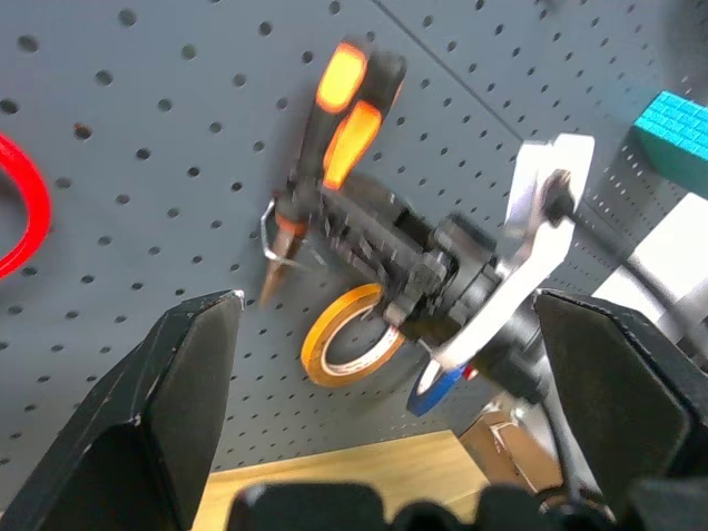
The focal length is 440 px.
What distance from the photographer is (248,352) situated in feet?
1.078

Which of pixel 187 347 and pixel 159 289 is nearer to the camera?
pixel 187 347

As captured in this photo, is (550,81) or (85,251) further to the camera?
(550,81)

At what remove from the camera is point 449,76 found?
280 millimetres

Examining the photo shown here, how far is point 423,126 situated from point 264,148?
0.366 ft

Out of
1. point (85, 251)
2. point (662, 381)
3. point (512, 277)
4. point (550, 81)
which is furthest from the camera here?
point (550, 81)

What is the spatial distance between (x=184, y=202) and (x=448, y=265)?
144mm

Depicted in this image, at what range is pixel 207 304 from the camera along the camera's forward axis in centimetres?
8.7

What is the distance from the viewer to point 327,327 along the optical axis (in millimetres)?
334

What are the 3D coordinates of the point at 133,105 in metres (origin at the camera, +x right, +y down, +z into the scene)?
(-0.100, -0.073, 0.197)

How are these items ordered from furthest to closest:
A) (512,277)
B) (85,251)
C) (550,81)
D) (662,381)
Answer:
(550,81) > (85,251) > (512,277) > (662,381)

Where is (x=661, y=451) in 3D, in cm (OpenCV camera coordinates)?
(4.7, 2.8, 6.6)

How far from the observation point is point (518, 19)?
0.279 m

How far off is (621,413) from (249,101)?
208mm

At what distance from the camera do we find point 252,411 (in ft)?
1.219

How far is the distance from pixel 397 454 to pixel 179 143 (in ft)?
1.464

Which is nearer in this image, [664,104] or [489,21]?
[489,21]

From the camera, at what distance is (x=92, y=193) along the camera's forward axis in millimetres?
208

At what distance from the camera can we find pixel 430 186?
1.076 feet

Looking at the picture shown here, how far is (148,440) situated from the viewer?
0.208 feet

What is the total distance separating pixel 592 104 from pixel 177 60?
337 mm

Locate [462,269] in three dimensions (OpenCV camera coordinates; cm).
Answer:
(4.5, 0.2, 18.4)

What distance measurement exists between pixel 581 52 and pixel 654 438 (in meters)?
0.342
